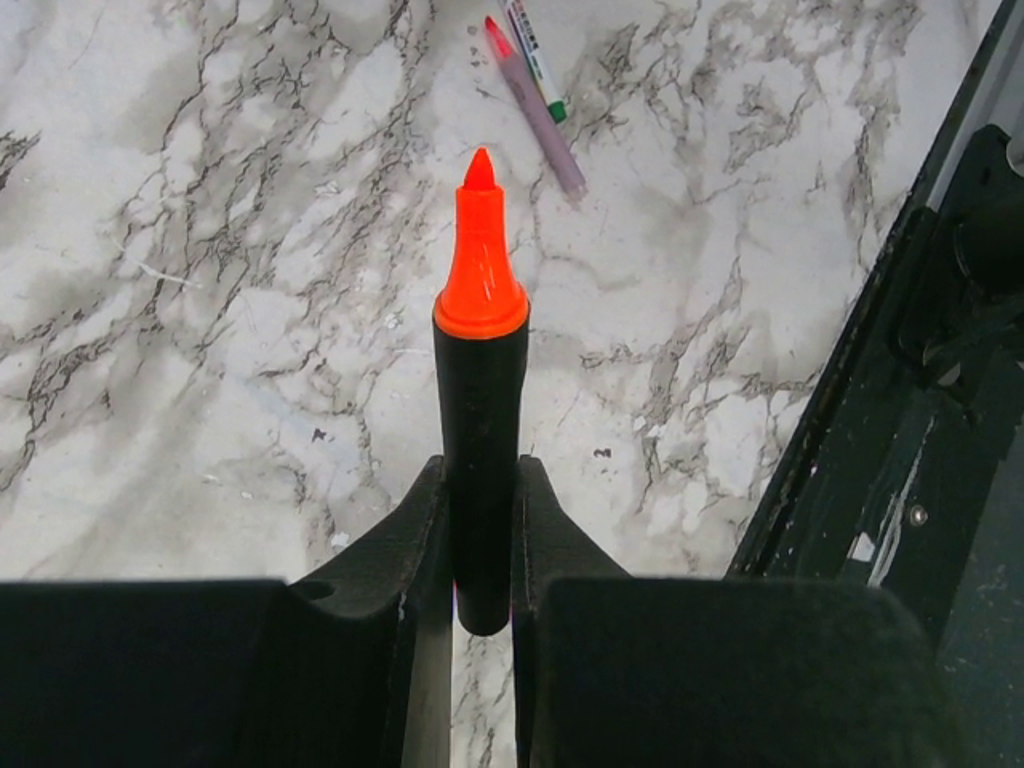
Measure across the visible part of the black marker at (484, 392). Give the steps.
True size: about 1.5 cm
Edges: (439, 390), (521, 394)
Apparent size = sqrt((521 - 439)^2 + (394 - 390)^2) = 82 px
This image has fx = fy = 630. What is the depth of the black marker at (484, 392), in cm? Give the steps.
Distance from the camera = focal length * true size / apparent size = 630 * 1.5 / 82 = 11.5 cm
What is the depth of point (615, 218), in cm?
33.9
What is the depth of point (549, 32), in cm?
34.3
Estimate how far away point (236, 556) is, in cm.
26.0
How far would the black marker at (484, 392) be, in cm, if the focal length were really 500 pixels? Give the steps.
Distance from the camera = focal length * true size / apparent size = 500 * 1.5 / 82 = 9.1 cm
